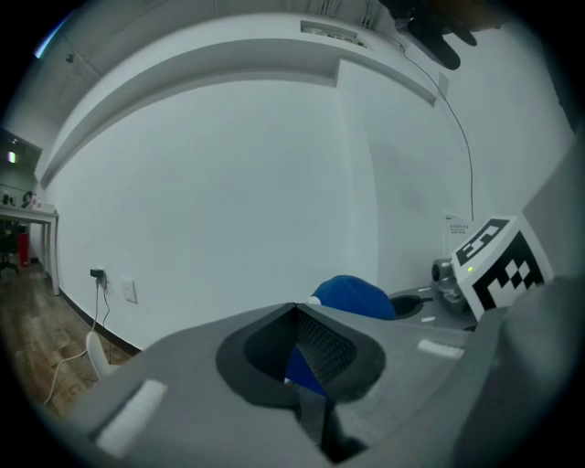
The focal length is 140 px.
How far off is pixel 410,228 from the cloth near 352,295?
A) 261.0cm B) 33.3cm C) 66.1cm D) 131.4cm
Answer: B)
Given the cloth near 352,295 and pixel 177,250, return the one farther from the camera.
A) pixel 177,250 B) the cloth near 352,295
Answer: A)
Pixel 284,258 is how far from the camera?
A) 20.7cm B) 73.4cm C) 38.9cm D) 138.3cm
Answer: C)
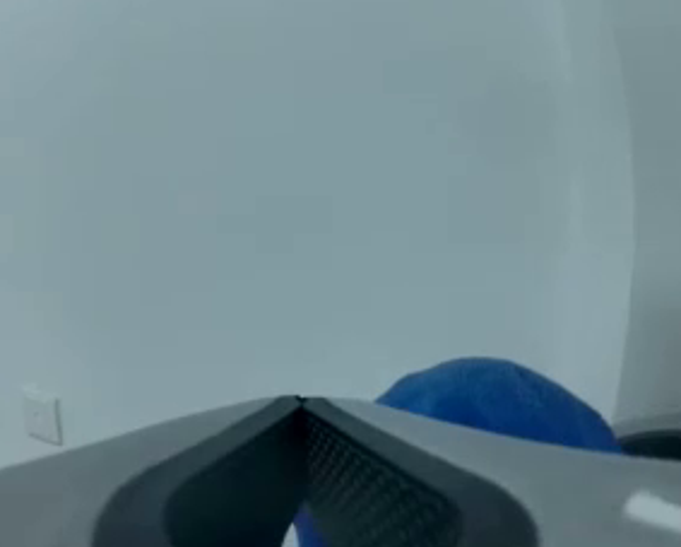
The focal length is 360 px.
How far off is pixel 63,109 from pixel 128,208?
A) 41.5cm B) 23.2cm
Answer: B)
Pixel 25,396 is how far from the camera?
A) 192.1cm B) 98.5cm C) 50.5cm
Answer: C)
